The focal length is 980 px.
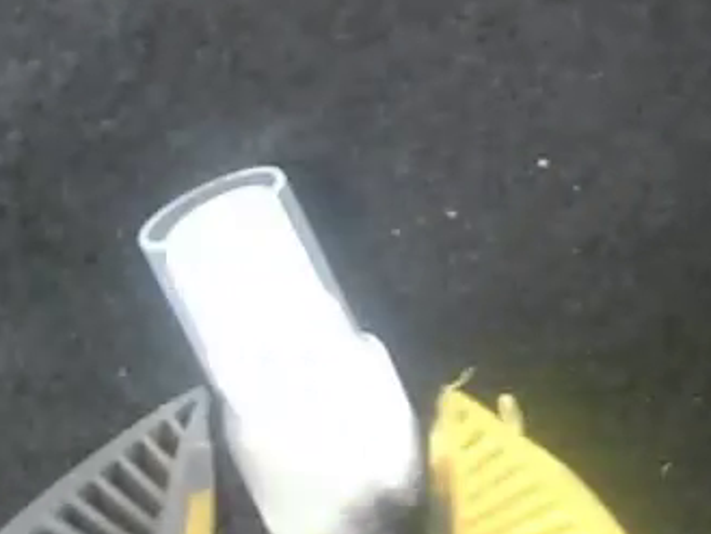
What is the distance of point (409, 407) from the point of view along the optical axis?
0.123 m

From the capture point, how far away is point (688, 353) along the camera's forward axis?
0.126 metres

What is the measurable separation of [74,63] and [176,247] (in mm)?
23

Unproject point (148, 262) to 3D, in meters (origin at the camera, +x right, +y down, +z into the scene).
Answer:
(-0.026, -0.001, 0.120)

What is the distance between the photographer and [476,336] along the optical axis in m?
0.125

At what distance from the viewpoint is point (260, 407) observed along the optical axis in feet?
0.376

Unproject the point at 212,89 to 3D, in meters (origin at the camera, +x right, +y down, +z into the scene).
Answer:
(-0.016, -0.020, 0.111)

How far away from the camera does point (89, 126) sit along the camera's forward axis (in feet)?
0.370

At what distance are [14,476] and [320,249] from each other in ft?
0.187

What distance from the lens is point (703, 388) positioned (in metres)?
0.129

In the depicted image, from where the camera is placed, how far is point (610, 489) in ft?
0.448

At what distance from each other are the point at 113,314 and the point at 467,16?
0.057m

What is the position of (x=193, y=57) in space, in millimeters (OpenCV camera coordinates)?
(-18, -23, 109)

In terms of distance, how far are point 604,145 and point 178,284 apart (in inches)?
2.03

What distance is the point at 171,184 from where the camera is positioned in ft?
0.381

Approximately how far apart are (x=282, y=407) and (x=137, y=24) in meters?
0.046

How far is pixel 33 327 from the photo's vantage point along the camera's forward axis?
12.5 cm

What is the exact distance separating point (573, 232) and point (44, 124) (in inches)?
2.50
